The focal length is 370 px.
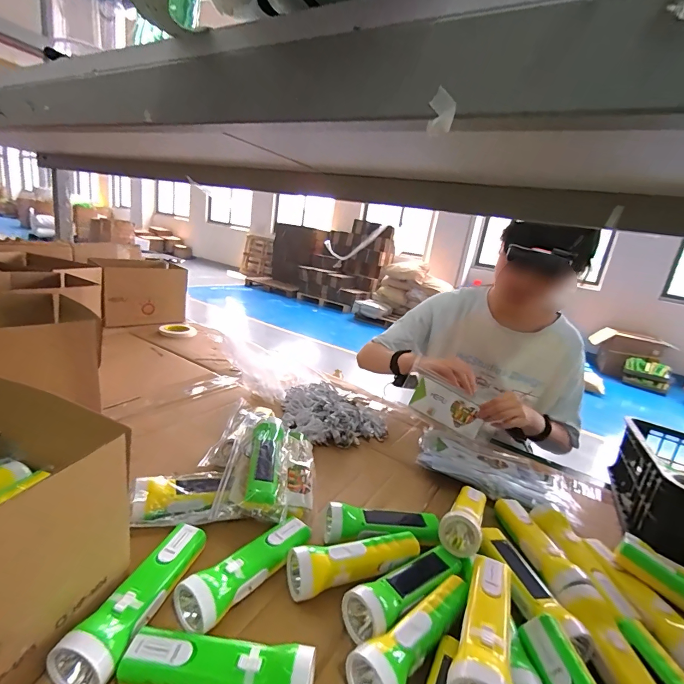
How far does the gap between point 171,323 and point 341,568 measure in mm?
1140

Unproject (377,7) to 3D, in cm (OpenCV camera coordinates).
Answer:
(1.8, -16.6, 18.2)

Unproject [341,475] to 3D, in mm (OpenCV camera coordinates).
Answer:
(-2, 245, 673)

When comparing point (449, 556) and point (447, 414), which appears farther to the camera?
point (447, 414)

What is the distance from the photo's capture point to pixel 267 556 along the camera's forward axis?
1.429 feet

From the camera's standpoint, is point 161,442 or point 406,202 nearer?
point 406,202

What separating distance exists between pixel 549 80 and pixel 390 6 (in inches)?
3.63

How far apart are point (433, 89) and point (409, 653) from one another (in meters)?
0.473

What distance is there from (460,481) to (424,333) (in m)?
0.476

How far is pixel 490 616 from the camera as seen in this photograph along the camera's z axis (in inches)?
14.45

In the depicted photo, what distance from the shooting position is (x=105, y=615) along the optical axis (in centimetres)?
33.9

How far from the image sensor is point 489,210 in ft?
1.704

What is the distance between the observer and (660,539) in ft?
1.789

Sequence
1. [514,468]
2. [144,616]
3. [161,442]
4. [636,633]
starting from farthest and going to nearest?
[514,468] > [161,442] > [636,633] > [144,616]

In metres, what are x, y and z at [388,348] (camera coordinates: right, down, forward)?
(0.132, 0.018, 1.037)

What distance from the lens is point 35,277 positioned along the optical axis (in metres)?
0.959

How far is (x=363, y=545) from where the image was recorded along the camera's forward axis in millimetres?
460

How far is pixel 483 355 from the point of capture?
98.6 centimetres

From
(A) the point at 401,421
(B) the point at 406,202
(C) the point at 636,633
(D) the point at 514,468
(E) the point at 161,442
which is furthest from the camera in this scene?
(A) the point at 401,421

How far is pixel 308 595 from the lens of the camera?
1.362 feet

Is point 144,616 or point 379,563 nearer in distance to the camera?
point 144,616

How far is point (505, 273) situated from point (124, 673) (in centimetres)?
82.1

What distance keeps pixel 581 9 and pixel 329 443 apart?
0.703 m
